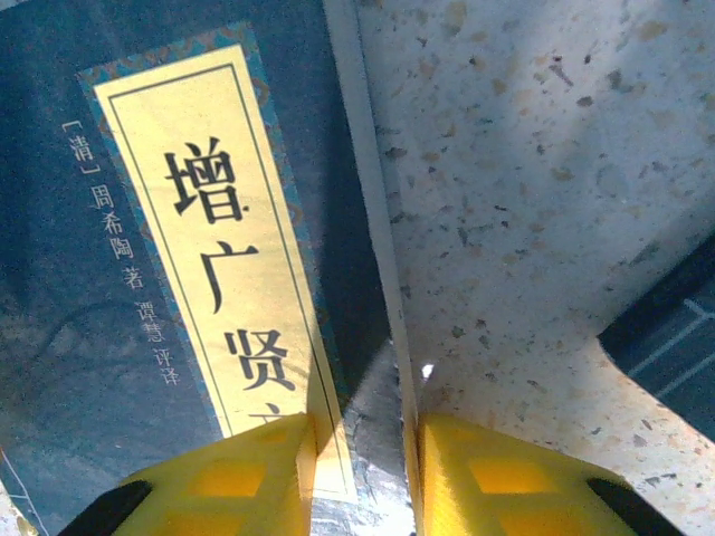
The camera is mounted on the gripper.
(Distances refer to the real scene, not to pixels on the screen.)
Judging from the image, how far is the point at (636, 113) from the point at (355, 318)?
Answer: 2.2 in
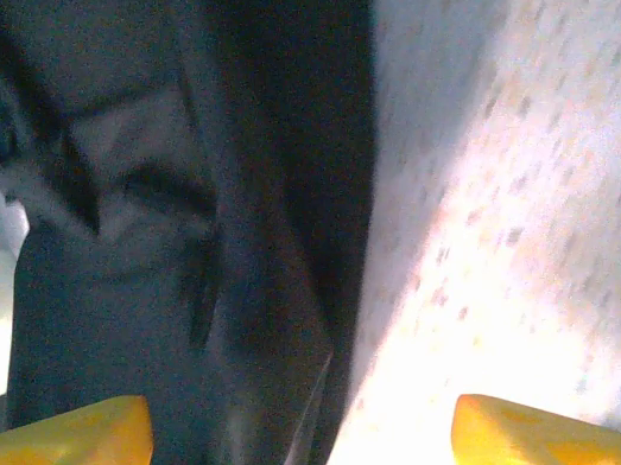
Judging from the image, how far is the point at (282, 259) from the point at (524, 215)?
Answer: 2.4 in
